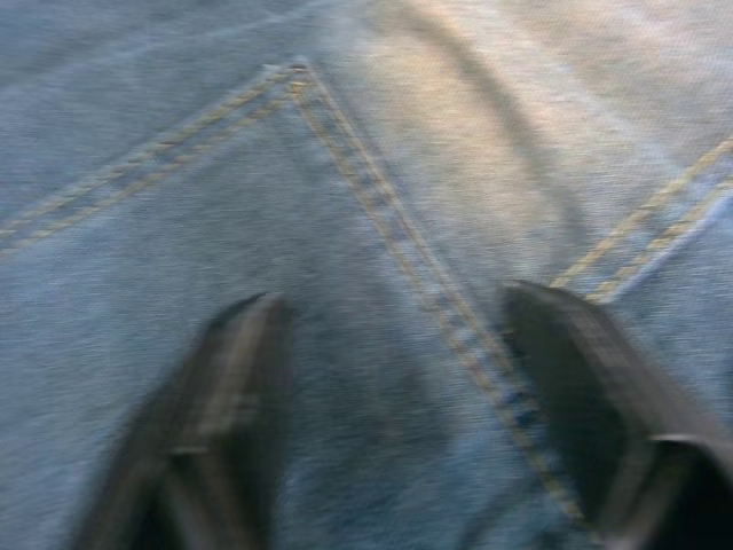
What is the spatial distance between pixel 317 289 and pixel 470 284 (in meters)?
0.04

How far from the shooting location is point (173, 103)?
13.4cm

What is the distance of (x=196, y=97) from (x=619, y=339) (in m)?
0.13

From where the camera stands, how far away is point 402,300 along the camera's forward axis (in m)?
0.10

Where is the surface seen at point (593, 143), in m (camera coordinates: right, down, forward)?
(0.064, -0.035, 0.122)

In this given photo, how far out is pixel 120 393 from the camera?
0.10 m

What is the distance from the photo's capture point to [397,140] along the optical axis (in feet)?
0.41

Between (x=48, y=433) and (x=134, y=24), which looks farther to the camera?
(x=134, y=24)

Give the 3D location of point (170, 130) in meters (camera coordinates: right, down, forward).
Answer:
(-0.057, -0.041, 0.131)

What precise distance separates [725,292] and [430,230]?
71 millimetres

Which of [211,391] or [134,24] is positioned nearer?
[211,391]

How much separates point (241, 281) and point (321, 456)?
0.147ft

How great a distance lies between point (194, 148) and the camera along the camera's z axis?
129 millimetres

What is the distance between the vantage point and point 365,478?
3.52 inches

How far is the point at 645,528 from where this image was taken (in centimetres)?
6.1

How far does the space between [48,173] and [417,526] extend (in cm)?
13.3

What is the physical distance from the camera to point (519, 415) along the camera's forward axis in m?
0.09

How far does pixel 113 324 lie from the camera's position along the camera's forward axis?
0.345 feet

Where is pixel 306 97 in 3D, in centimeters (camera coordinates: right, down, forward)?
(-1.7, -5.1, 13.3)

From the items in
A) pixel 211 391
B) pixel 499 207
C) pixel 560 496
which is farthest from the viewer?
pixel 499 207

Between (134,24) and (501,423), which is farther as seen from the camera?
(134,24)

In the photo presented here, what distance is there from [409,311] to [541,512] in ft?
0.16

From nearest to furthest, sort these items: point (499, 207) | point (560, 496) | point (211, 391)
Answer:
point (211, 391), point (560, 496), point (499, 207)
